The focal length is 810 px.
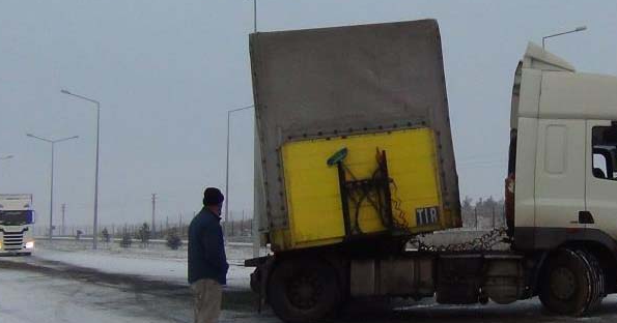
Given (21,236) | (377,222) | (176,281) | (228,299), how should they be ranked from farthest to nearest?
(21,236)
(176,281)
(228,299)
(377,222)

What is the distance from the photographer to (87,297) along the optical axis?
16576 millimetres

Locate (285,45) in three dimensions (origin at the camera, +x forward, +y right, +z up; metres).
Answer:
(11.53, -0.32, 1.66)

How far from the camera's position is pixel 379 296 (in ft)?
38.5

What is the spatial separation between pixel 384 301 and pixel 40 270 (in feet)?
52.9

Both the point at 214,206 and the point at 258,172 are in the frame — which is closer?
the point at 214,206

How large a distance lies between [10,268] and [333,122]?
20.3 metres

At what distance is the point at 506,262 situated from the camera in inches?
456

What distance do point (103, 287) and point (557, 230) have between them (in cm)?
1162

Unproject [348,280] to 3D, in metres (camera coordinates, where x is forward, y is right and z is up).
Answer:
(11.71, 0.59, -1.73)

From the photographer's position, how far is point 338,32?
37.8 ft

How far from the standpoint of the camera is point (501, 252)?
38.5 feet

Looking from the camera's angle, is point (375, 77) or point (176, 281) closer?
point (375, 77)

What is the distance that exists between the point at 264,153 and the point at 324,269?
192 centimetres

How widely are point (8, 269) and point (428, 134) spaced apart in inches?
798

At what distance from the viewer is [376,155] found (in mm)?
11342

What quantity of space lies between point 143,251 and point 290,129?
115 ft

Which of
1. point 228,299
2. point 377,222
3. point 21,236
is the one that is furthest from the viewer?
point 21,236

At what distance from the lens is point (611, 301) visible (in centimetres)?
1387

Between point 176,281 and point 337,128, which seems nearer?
point 337,128

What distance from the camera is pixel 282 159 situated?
11365 millimetres

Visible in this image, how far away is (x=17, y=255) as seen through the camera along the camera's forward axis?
43559 mm

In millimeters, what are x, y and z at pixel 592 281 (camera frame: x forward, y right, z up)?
(11186, 3994, -1684)
